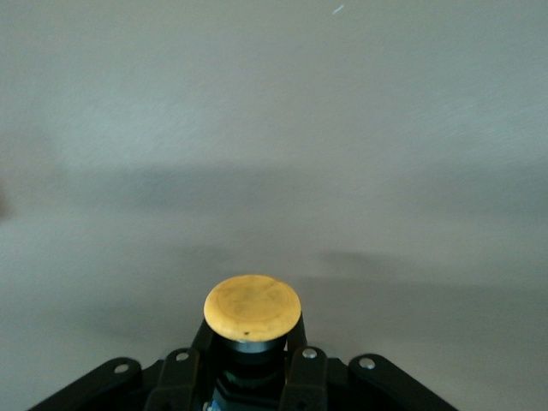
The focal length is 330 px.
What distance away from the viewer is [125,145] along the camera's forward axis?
0.758 ft

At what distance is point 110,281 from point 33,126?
12.6 centimetres

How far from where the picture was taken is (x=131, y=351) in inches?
10.13

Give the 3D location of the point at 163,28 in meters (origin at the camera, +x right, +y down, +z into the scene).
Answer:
(-0.072, -0.115, 0.212)

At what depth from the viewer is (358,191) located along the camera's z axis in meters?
0.20

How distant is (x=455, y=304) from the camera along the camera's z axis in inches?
8.00

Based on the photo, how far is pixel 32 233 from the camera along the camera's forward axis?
0.26 m

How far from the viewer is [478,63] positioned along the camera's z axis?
181 millimetres

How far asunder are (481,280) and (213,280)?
0.17 meters

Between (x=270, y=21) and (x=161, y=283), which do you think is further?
(x=161, y=283)

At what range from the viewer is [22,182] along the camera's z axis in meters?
0.25

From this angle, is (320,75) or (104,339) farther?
(104,339)

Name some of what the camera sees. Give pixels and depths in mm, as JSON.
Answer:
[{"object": "round orange cap", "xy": [253, 306], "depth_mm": 139}]

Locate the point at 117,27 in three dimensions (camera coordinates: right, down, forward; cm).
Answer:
(-10.4, -11.8, 21.5)

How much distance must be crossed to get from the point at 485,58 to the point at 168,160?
0.20 meters

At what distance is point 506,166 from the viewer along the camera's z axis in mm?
186

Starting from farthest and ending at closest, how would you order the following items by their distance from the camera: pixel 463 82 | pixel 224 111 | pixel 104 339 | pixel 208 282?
pixel 104 339
pixel 208 282
pixel 224 111
pixel 463 82

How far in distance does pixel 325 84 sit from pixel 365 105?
27mm
